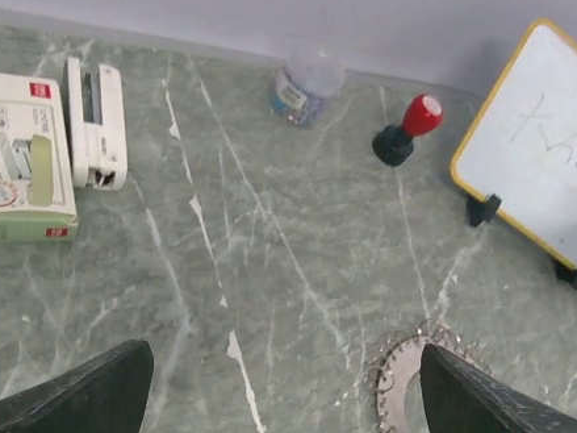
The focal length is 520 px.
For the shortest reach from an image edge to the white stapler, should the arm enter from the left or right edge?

Left.

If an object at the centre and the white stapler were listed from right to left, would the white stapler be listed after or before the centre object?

After.

